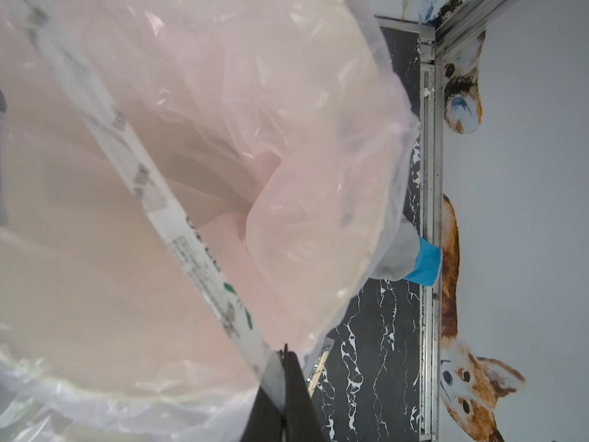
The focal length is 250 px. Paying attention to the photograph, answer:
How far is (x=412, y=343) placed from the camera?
407 millimetres

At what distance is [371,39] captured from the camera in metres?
0.113

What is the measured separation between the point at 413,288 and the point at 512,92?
0.292 metres

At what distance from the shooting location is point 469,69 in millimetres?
412

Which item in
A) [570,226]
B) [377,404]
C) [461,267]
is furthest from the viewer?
[461,267]

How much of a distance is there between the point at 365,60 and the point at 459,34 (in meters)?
0.426

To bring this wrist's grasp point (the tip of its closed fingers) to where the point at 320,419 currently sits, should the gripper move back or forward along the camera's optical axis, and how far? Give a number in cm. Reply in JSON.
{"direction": "back", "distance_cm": 3.1}

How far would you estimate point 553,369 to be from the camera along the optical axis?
0.307 m

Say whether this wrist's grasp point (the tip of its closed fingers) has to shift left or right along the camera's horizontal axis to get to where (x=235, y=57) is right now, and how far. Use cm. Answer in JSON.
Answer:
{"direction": "left", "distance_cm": 2.8}

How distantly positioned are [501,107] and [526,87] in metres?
0.033

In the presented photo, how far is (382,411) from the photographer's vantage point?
1.300 feet

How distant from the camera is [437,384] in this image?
457mm

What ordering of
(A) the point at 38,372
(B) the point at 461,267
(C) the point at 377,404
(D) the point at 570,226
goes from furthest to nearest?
1. (B) the point at 461,267
2. (C) the point at 377,404
3. (D) the point at 570,226
4. (A) the point at 38,372

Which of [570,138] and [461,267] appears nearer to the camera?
[570,138]

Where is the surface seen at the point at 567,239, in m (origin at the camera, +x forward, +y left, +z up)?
(0.298, -0.314, -0.020)

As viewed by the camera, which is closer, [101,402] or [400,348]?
[101,402]

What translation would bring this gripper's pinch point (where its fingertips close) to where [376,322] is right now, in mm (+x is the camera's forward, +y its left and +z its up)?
(298, -130, -98)

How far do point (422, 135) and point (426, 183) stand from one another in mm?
74

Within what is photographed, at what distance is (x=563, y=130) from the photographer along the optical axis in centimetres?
30.4

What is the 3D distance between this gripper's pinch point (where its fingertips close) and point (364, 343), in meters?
0.337

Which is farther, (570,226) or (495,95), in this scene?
(495,95)

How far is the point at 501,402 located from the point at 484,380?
0.030 m

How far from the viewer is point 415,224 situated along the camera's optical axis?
40.4cm

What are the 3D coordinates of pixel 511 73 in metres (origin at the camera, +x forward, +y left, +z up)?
(0.357, -0.298, 0.189)

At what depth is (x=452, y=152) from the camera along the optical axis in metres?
0.445

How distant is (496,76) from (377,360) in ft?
1.421

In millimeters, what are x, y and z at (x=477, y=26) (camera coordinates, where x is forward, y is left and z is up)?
(387, -274, 272)
